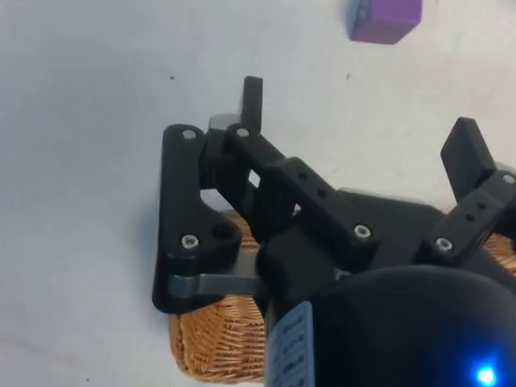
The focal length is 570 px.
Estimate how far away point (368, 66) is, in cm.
36.3
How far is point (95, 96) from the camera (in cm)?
37.6
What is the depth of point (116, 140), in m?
0.40
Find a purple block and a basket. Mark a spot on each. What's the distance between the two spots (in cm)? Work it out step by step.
Purple block: pixel (389, 12), depth ≈ 30.6 cm
Basket: pixel (218, 339), depth ≈ 52.4 cm
Gap in the image plane ≈ 25.6 cm
Depth gap = 52.4 - 30.6 = 21.8 cm
Total distance = √(gap in the image plane² + depth gap²) = √(25.6² + 21.8²) = 33.6 cm
